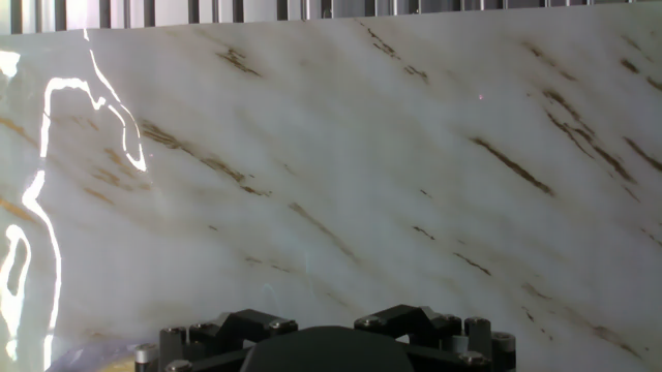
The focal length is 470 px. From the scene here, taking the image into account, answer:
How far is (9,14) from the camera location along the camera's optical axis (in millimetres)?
422

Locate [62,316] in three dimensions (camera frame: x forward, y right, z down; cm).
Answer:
(42.2, -24.4, 12.1)

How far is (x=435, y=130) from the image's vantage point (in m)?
0.426

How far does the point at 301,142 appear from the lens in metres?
0.424

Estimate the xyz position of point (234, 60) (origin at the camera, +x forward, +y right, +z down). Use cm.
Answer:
(42.3, -9.0, -11.0)

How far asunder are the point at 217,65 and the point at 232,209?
13.1 centimetres

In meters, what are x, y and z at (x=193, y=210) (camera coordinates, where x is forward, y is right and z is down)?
(0.423, -0.127, 0.026)

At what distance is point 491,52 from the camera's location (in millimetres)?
427

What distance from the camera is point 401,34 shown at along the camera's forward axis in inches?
16.76

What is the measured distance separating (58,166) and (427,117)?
0.336 meters

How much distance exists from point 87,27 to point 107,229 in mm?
183

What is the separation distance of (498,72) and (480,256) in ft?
0.552

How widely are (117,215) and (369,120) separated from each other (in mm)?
243

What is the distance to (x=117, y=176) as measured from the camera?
0.422 metres

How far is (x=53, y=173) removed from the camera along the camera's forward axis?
421mm

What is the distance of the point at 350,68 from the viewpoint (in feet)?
1.394

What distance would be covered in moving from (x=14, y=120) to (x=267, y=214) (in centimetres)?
24.1

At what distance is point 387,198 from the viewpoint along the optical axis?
42.5 cm
